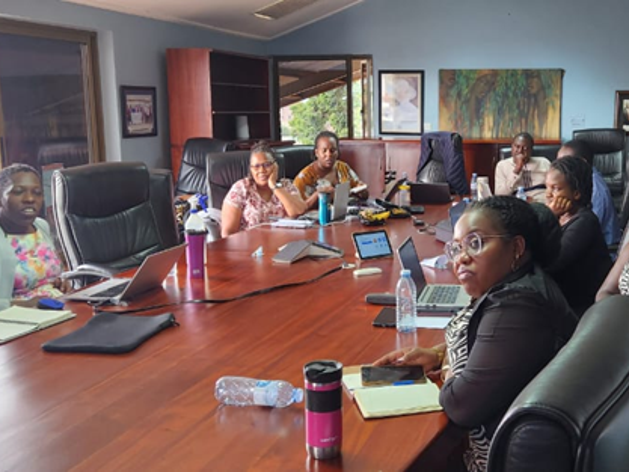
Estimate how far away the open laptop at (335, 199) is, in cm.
476.6
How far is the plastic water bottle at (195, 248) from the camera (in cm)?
312.3
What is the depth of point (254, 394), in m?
1.808
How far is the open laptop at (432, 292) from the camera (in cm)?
281.1
